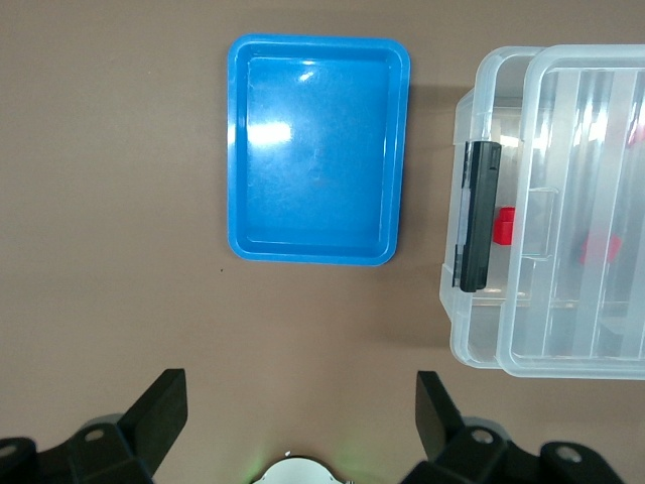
camera depth of the point at (465,386): 0.688 m
true distance the point at (283,175) to the point at (445,137): 0.258 m
camera-to-point at (89,131) distance: 0.607 m
the point at (445,137) depth (from camera): 0.599 m
the point at (511,315) camera range: 0.477 m
